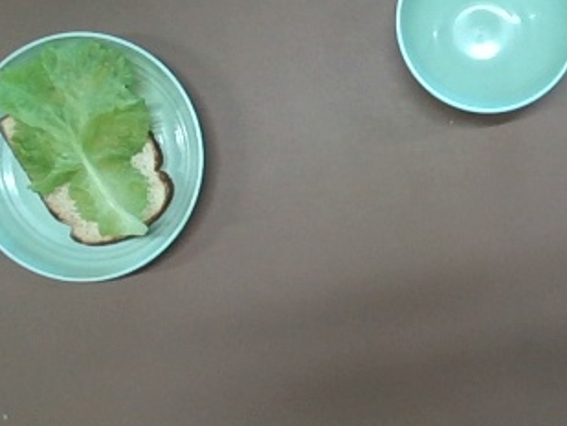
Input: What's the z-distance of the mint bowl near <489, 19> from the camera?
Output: 53.7 centimeters
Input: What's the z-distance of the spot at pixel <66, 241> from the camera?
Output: 60.8 centimeters
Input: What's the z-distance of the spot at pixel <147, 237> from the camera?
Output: 60.1 centimeters
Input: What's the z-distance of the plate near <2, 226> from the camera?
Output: 60.9 centimeters
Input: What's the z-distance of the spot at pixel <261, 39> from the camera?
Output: 58.1 centimeters
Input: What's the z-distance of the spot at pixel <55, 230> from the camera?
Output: 60.9 centimeters
